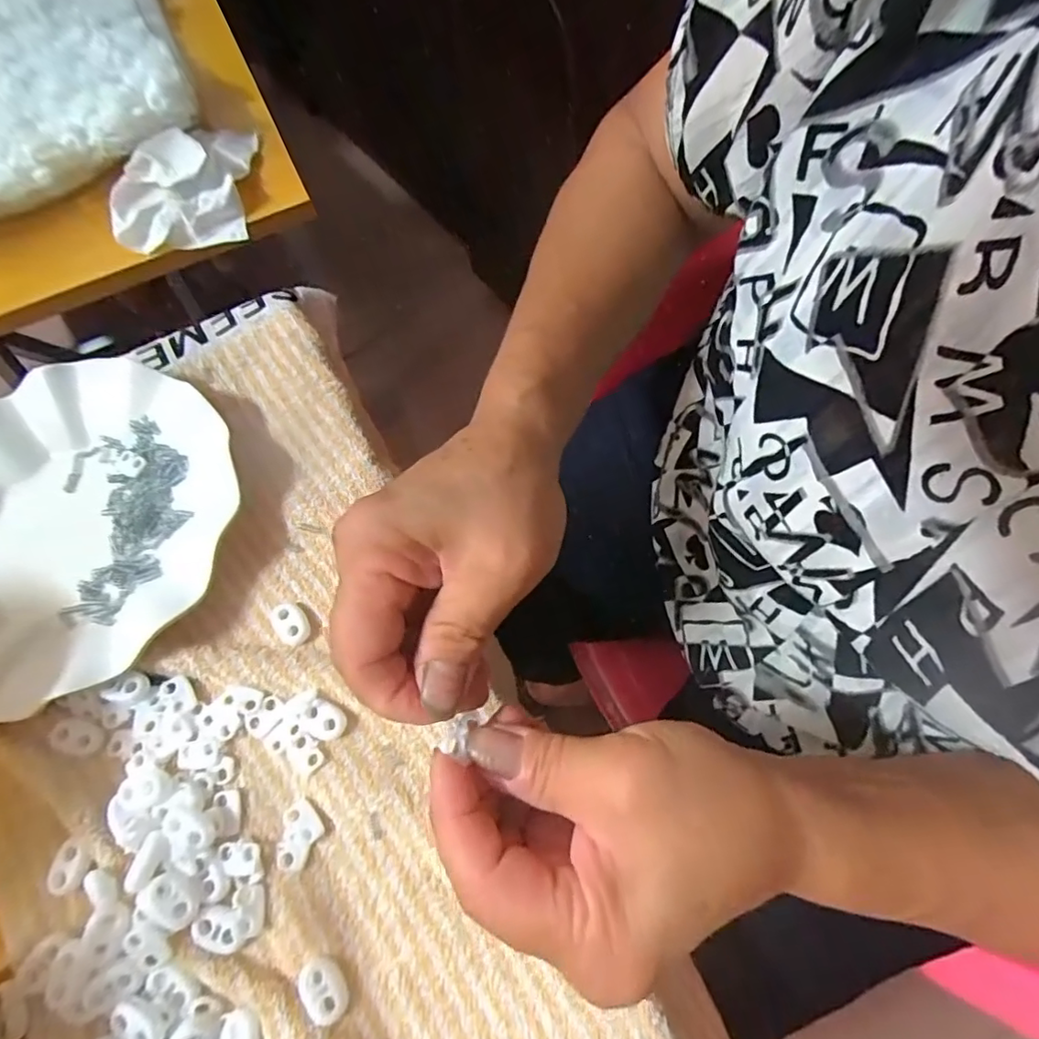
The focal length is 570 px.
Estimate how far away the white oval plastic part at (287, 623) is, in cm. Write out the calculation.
Edges: (281, 604), (301, 644)
Actual span ≈ 2.2 cm
Apparent span = √((301 − 281)² + (644 − 604)²) = 45 px
Distance from the camera = focal length × actual span ÷ apparent span = 570 × 2.2 ÷ 45 = 27.9 cm
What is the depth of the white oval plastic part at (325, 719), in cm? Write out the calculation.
Edges: (301, 720), (347, 720)
Actual span ≈ 2.1 cm
Apparent span = 347 − 301 = 46 px
Distance from the camera = focal length × actual span ÷ apparent span = 570 × 2.1 ÷ 46 = 26.0 cm
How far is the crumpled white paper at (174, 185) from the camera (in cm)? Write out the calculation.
Edges: (109, 210), (245, 210)
Actual span ≈ 9.6 cm
Apparent span = 245 − 109 = 136 px
Distance from the camera = focal length × actual span ÷ apparent span = 570 × 9.6 ÷ 136 = 40.2 cm
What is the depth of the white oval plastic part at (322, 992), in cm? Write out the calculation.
Edges: (322, 956), (322, 1027)
Actual span ≈ 2.8 cm
Apparent span = 1027 − 956 = 71 px
Distance from the camera = focal length × actual span ÷ apparent span = 570 × 2.8 ÷ 71 = 22.5 cm
